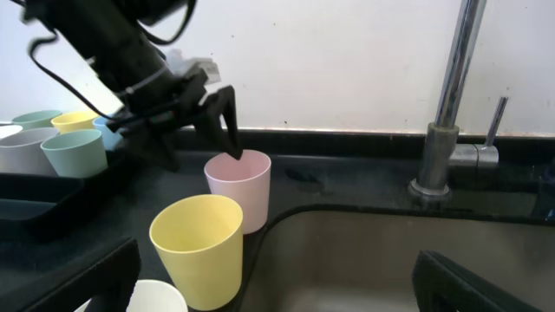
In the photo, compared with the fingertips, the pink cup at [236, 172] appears higher.
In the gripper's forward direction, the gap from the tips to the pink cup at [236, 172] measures 240 mm.
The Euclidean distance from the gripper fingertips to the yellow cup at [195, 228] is 197 mm.
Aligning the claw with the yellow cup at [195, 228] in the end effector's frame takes 81 mm left and 114 mm down.
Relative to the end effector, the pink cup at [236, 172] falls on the left.
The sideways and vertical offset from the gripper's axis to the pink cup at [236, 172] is 56 mm left and 110 mm down.
